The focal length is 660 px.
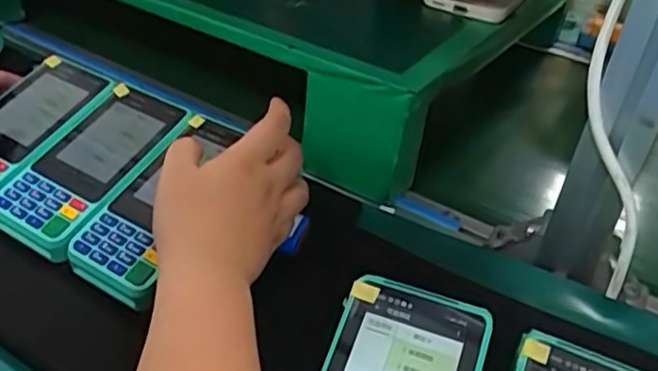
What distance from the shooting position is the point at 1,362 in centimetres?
37.1

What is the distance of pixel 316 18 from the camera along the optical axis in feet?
2.308

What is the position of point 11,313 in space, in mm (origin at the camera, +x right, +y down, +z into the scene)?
(-194, 78, 394)

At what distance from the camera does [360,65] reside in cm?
49.4

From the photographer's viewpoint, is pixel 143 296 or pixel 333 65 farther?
pixel 333 65

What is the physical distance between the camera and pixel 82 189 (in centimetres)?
44.5

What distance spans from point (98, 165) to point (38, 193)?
4.5 centimetres

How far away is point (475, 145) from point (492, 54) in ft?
0.642

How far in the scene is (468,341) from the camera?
0.339 m

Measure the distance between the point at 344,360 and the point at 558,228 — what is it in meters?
0.211

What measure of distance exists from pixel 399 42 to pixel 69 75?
31.3cm

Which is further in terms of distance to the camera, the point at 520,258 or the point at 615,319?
the point at 520,258

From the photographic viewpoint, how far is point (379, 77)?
491 millimetres

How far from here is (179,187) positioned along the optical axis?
0.378 metres

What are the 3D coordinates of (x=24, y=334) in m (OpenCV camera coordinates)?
(-0.181, 0.089, 0.385)

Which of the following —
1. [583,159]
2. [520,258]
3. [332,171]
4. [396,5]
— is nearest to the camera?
[583,159]

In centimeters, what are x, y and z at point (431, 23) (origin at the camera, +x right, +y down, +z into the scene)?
(10.0, -15.9, 64.7)

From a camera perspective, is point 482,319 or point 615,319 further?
point 615,319

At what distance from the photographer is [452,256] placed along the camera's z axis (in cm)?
49.3

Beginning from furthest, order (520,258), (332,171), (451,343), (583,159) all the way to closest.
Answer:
1. (332,171)
2. (520,258)
3. (583,159)
4. (451,343)

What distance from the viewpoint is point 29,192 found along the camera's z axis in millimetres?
448

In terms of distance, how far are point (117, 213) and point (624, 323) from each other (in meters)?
0.339

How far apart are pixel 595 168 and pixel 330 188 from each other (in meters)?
0.211
